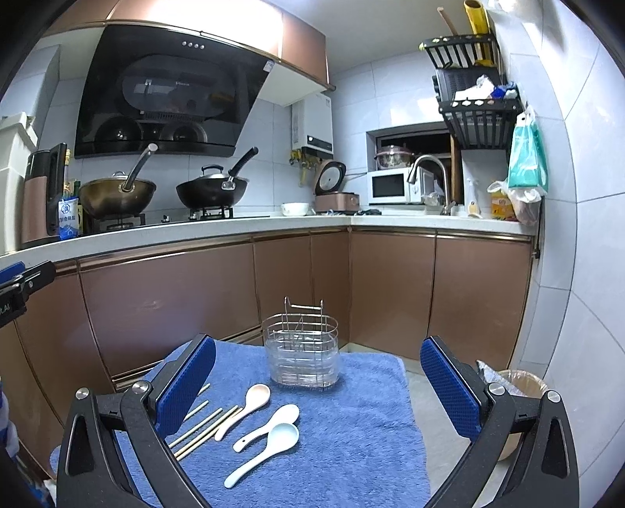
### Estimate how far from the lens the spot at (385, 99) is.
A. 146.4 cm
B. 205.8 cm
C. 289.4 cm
A

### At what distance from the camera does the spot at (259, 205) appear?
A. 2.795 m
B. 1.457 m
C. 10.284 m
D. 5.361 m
B

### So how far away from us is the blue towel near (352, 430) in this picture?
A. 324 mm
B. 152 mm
A

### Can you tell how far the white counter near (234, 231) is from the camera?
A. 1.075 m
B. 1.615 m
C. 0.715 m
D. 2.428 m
C

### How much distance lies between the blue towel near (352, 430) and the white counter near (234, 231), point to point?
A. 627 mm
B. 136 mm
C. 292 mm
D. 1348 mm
A

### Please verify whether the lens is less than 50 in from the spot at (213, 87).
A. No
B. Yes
B

